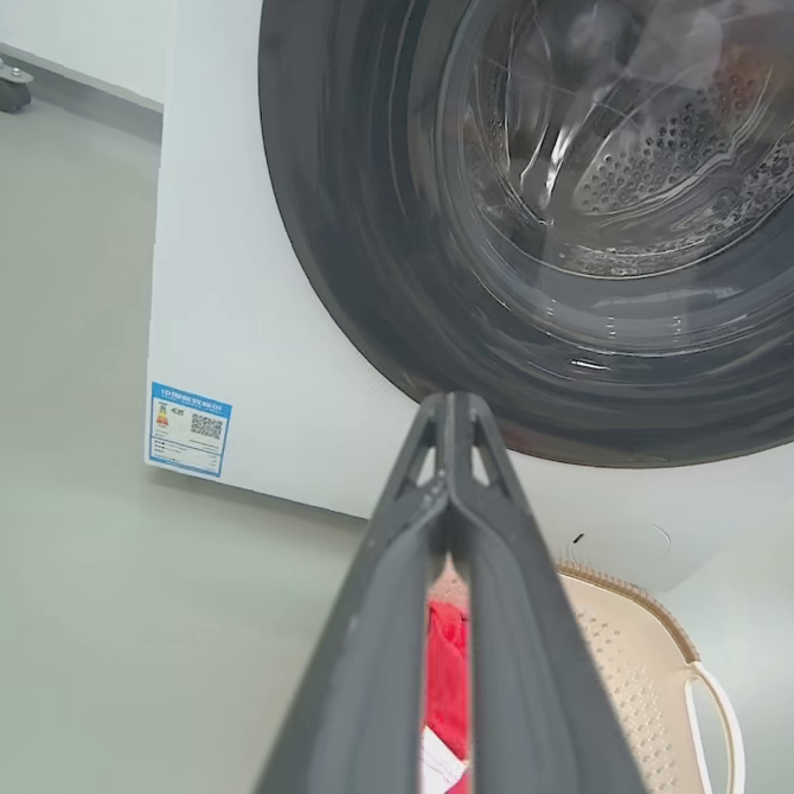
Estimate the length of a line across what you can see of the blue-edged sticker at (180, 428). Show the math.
Actual size ≈ 6.9 cm
Edge pixels: (149, 422), (226, 437)
Size in the image = √((226 − 149)² + (437 − 422)²) = 78 px
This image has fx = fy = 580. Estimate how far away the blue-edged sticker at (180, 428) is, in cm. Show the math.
Depth = focal length × actual size ÷ size in the image = 580 × 6.9 ÷ 78 = 51.3 cm
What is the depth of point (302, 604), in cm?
54.7
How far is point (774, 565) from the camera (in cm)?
83.9
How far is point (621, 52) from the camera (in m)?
0.347
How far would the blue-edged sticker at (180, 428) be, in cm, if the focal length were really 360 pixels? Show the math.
Depth = focal length × actual size ÷ size in the image = 360 × 6.9 ÷ 78 = 31.8 cm
